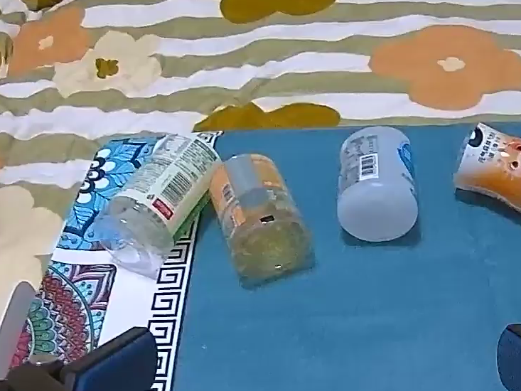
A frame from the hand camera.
The orange cup at 512,173 is the target; the vertical direction the blue cloth at 374,344 needs to travel in the image is up.
For the grey-white cup at 377,184 to get to the green-label cup at 157,195, it must be dragged across the image to the left.
The move from the yellow cup at 260,209 to the blue cloth at 374,344 in camera left/right, up/down and forward/back is 7.7 centimetres right, 9.1 centimetres down and 1.2 centimetres back.
